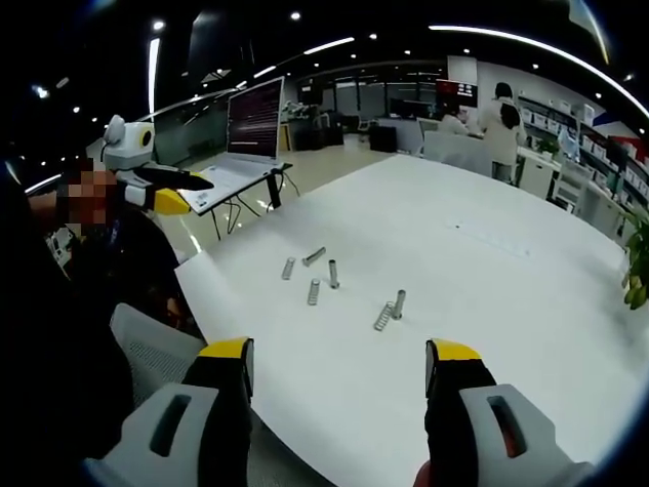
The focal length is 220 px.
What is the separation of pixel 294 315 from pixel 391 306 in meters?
0.159

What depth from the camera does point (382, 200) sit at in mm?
642

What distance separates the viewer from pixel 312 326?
321mm

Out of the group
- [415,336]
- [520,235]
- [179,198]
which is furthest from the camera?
[520,235]

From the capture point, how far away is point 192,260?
1.638 ft

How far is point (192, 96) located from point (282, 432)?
634.7 cm

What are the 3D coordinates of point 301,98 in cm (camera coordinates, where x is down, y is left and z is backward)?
(-371.1, 61.9, -466.7)

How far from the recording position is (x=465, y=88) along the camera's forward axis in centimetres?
199.0

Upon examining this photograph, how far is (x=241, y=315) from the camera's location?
34.8 centimetres

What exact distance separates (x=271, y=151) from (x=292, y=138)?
182.58 inches

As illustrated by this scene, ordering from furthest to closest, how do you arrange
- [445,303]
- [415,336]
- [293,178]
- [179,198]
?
[293,178], [445,303], [415,336], [179,198]

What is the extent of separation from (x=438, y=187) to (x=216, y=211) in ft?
9.003

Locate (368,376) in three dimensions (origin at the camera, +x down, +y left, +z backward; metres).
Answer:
(0.176, -0.056, -0.243)

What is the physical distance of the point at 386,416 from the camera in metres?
0.193

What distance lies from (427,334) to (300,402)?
20.5 cm

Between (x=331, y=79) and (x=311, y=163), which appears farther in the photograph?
(x=331, y=79)

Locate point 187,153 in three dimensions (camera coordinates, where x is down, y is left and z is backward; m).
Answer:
(-2.294, 3.503, -4.360)

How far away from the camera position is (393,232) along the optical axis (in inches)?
19.76

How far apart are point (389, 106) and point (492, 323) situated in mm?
5503

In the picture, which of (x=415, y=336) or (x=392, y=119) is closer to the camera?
(x=415, y=336)

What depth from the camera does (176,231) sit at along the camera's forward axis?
244.7 cm

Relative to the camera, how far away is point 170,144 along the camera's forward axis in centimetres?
399.9

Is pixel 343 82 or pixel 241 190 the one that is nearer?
pixel 241 190
